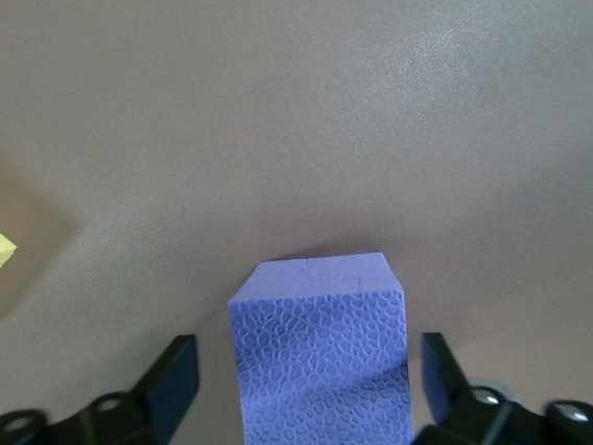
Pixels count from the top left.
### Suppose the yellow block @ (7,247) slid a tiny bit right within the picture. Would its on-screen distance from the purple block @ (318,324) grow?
No.

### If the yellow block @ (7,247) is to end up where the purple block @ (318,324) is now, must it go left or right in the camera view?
Right.

